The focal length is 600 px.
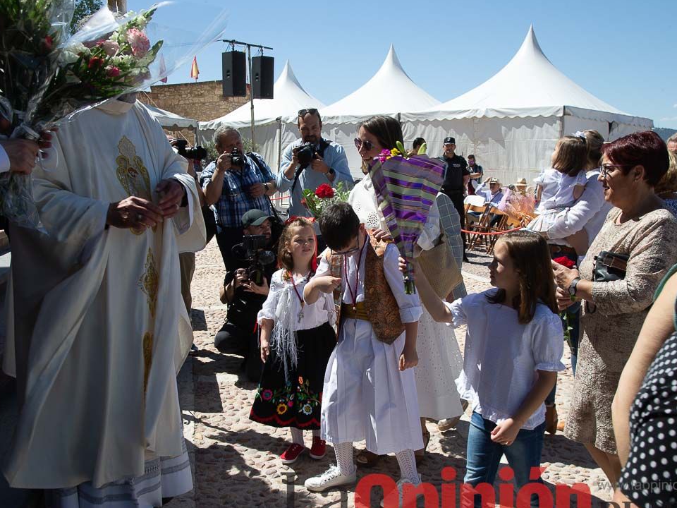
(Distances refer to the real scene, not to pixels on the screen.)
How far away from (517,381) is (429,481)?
3.98 feet

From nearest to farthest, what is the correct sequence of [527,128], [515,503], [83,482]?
[83,482], [515,503], [527,128]

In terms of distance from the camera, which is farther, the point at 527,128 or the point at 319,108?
the point at 319,108

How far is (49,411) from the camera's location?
8.37 ft

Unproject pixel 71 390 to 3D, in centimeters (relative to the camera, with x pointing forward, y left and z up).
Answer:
(260, 115, -59)

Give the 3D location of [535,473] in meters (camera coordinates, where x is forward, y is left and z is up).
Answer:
(2.59, -0.86, -0.96)

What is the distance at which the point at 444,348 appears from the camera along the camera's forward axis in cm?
373

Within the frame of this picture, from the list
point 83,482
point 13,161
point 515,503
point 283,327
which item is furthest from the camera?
point 283,327

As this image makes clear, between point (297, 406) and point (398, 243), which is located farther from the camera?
point (297, 406)

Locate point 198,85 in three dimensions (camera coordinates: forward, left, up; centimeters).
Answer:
(3328, 771, 928)

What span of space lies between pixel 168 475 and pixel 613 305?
2190mm

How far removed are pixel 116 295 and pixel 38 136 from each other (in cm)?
74

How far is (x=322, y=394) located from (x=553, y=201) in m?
2.30

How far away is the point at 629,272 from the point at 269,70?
13339 millimetres

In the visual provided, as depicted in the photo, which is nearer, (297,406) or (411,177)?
(411,177)

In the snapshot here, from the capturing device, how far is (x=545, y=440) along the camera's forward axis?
394 cm

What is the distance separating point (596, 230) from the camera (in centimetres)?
425

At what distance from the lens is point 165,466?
289 cm

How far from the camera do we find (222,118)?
2343 centimetres

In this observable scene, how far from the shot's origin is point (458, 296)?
3.98 m

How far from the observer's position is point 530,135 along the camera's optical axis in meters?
15.9

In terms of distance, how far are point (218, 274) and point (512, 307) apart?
25.2 feet

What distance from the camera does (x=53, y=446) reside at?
255 centimetres
